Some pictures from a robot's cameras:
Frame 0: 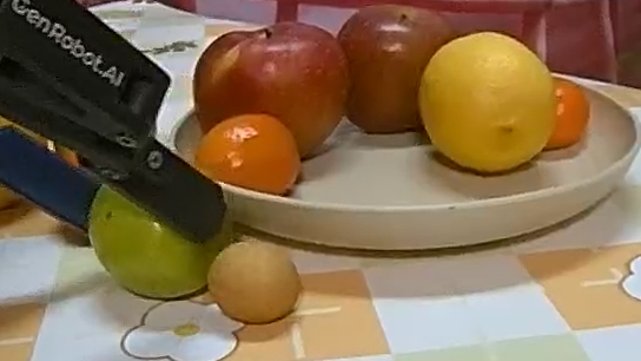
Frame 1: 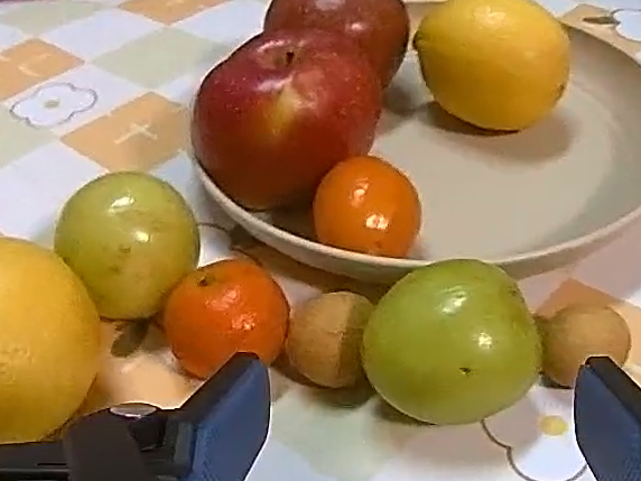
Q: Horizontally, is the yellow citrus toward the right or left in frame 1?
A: left
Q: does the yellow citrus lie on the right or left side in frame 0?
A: right
